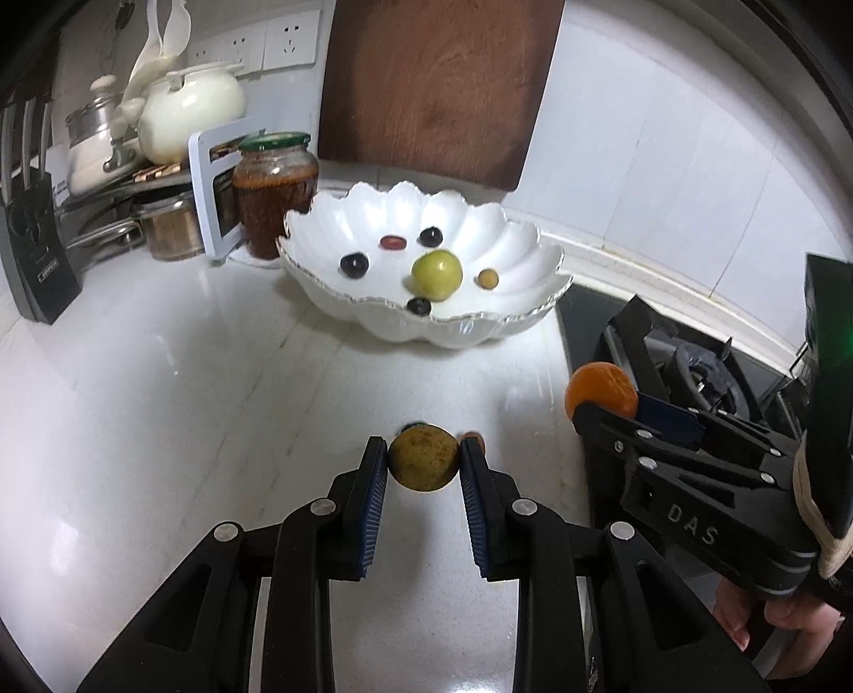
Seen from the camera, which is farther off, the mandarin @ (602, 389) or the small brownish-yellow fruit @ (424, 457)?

That's the mandarin.

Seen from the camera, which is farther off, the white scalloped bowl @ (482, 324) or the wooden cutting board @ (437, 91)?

That's the wooden cutting board.

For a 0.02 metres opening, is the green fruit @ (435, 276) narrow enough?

no

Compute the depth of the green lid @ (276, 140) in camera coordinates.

It's 0.26 metres away.

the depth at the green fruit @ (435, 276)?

0.29 metres, roughly.

